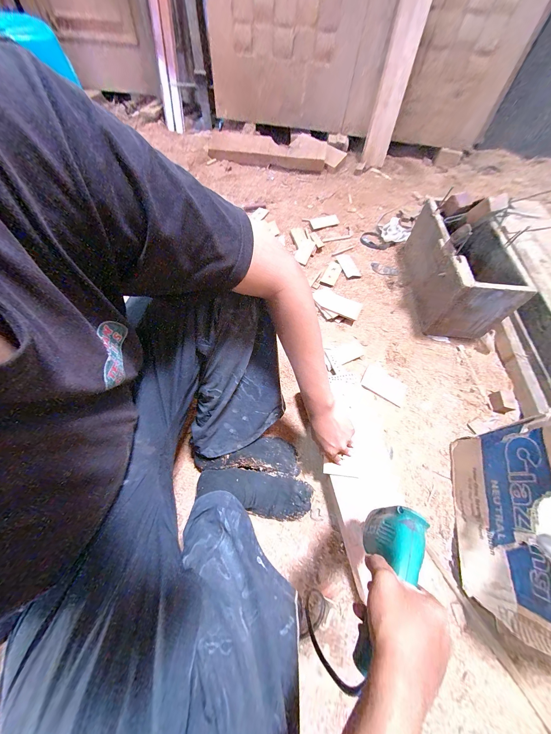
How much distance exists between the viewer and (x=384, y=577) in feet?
0.857

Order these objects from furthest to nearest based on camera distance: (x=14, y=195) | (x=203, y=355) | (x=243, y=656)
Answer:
(x=203, y=355) > (x=243, y=656) > (x=14, y=195)

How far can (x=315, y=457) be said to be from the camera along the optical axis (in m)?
0.604

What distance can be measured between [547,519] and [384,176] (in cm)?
158.4

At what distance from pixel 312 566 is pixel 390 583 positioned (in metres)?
0.338

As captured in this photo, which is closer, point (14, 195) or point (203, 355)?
point (14, 195)

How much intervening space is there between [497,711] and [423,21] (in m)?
2.382

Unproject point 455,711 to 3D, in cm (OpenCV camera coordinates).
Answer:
(31.4, 60.3, 42.2)

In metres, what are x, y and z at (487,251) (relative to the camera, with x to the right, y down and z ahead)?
(0.656, -0.356, 0.746)

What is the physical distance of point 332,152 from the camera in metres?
1.411

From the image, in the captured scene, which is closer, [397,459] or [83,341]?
[83,341]

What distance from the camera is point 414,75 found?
125.3 centimetres

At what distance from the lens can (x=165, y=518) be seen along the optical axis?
33.3cm

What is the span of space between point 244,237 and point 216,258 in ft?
0.147

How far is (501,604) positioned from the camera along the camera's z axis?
450 mm

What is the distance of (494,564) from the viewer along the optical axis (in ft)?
1.567

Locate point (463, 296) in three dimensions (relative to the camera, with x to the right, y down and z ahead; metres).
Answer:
(0.505, -0.189, 0.646)

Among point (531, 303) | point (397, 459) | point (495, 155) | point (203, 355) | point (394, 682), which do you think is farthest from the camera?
point (495, 155)

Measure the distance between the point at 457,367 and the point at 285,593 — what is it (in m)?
0.751

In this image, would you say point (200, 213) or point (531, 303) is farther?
point (531, 303)

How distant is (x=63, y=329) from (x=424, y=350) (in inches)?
34.37

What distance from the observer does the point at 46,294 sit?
0.179 m

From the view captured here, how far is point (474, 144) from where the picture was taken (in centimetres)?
132.3
